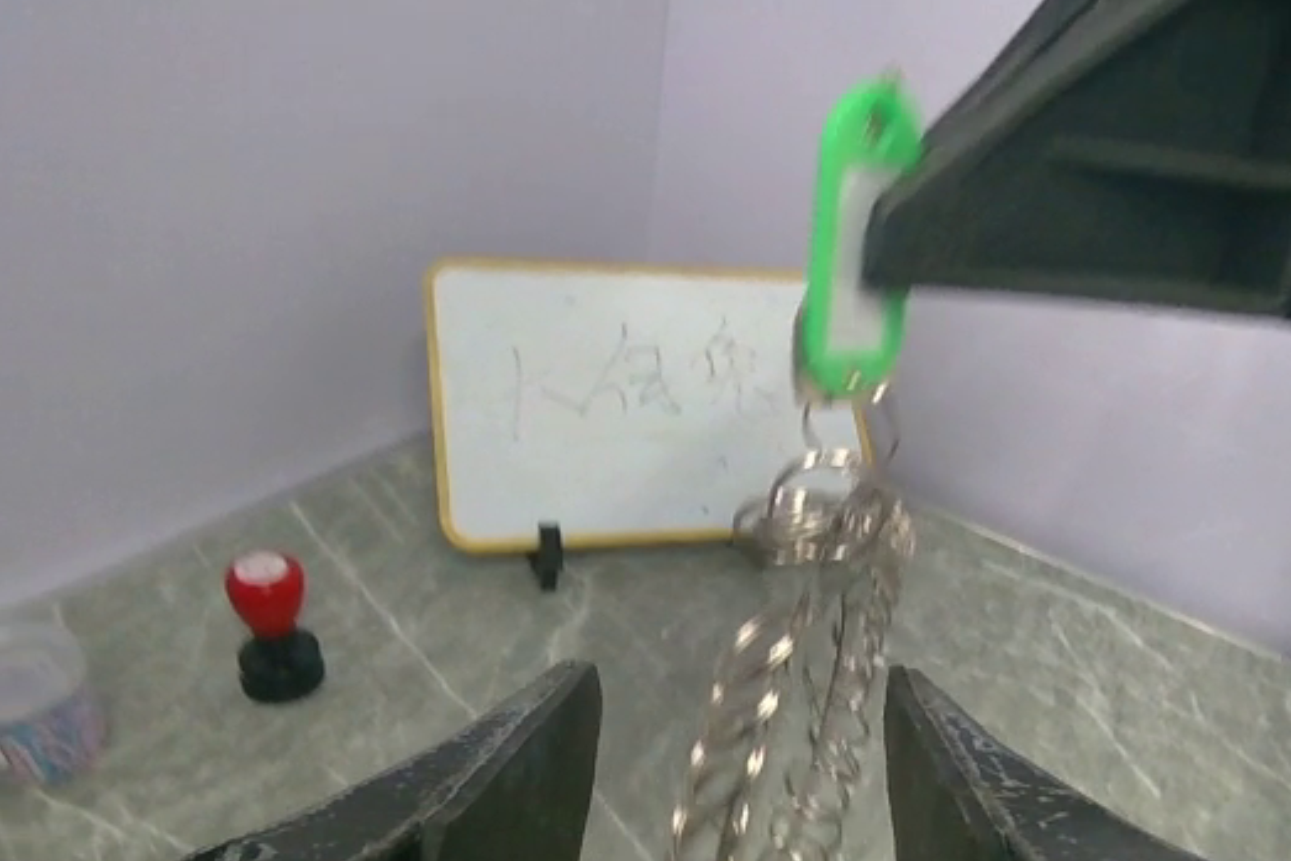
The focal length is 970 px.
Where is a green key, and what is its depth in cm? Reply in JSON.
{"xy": [850, 235], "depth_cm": 15.4}
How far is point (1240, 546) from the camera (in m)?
0.714
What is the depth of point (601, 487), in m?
0.633
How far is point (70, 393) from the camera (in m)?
0.529
